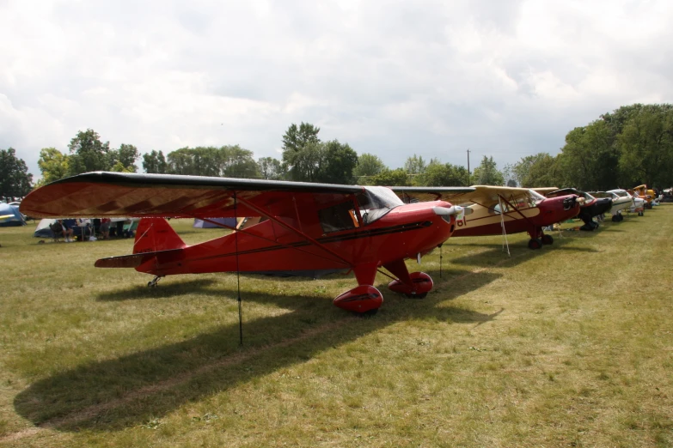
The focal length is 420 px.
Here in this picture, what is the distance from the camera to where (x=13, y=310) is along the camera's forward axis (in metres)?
7.95

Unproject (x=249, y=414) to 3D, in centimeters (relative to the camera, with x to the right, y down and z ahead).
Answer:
(-80, 175, 386)

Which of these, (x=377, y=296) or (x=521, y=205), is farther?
(x=521, y=205)

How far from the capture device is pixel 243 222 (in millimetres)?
11383

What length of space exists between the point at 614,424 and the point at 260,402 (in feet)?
10.2

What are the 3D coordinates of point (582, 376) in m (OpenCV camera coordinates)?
(2.58, 1.60, 4.40)

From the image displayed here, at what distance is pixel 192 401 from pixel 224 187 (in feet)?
8.68

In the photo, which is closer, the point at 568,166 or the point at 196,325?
the point at 196,325

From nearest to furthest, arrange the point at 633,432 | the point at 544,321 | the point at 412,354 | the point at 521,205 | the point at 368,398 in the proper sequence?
1. the point at 633,432
2. the point at 368,398
3. the point at 412,354
4. the point at 544,321
5. the point at 521,205

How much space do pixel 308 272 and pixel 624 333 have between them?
674cm

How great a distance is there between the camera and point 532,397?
13.0 feet

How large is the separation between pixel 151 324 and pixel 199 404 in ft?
10.8

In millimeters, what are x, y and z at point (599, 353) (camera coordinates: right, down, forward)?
(3146, 1547, 5016)

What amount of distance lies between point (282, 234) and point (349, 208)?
150 centimetres

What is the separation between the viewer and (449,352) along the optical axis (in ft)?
17.4

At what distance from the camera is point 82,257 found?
1553cm

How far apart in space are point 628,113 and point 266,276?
301 ft

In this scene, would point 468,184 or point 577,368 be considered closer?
point 577,368

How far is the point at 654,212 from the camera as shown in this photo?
33.1 m

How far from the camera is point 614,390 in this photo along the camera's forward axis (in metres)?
4.02

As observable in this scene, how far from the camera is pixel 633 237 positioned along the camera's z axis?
1714 centimetres

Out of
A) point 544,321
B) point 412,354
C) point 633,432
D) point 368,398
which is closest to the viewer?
point 633,432

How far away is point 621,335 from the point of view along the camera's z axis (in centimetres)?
561
